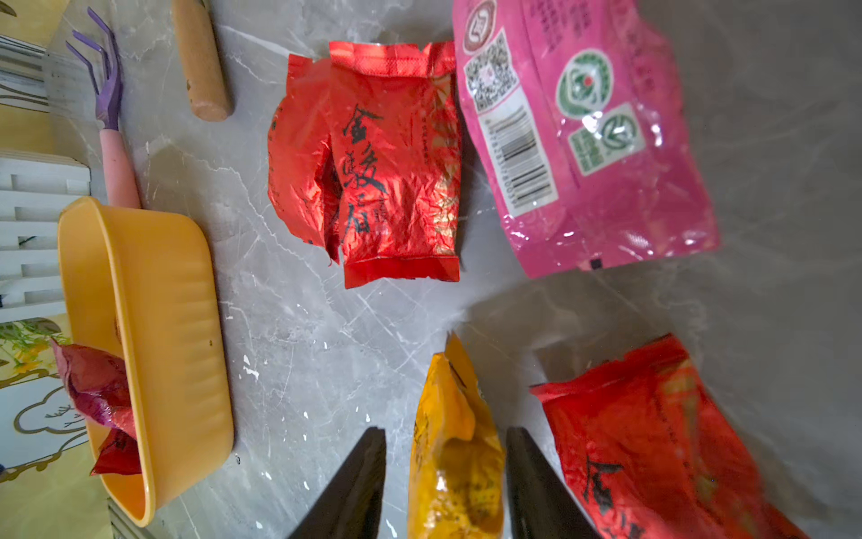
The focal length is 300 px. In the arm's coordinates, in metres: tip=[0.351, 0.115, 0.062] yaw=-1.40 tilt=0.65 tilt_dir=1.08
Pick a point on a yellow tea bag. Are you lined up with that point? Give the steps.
Yellow tea bag: pixel (456, 463)
Spot straight below the gripper: (502, 377)
Error right in the picture ≈ 0.007 m (measured parallel to the ground, though from here the point appears left of the landing spot)
Error up in the picture ≈ 0.000 m
Picture right, in the arm's axes = (cos(yaw), sin(yaw)) = (cos(-1.40), sin(-1.40)) = (0.170, -0.985)
Picture up, in the arm's axes = (-sin(yaw), cos(yaw)) = (0.985, 0.170)
Move = error right × picture right + error up × picture up = 0.007 × (0.170, -0.985) + 0.000 × (0.985, 0.170) = (0.001, -0.007) m
New position = tip + move = (0.351, 0.115) + (0.001, -0.007) = (0.352, 0.108) m
Distance to move = √(0.001² + (-0.007)²) = 0.007 m
Lined up (within 0.02 m)? 0.007 < 0.02, so yes
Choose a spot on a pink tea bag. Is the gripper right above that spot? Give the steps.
Pink tea bag: pixel (570, 90)
Spot straight below the gripper: (502, 377)
Error right in the picture ≈ 0.032 m
Error up in the picture ≈ 0.097 m
Picture right, in the arm's axes = (cos(yaw), sin(yaw)) = (cos(-1.40), sin(-1.40)) = (0.170, -0.985)
Picture up, in the arm's axes = (-sin(yaw), cos(yaw)) = (0.985, 0.170)
Move = error right × picture right + error up × picture up = 0.032 × (0.170, -0.985) + 0.097 × (0.985, 0.170) = (0.101, -0.015) m
New position = tip + move = (0.351, 0.115) + (0.101, -0.015) = (0.452, 0.100) m
Distance to move = √(0.101² + (-0.015)²) = 0.102 m
Lined up (within 0.02 m)? 0.102 ≥ 0.02, so no
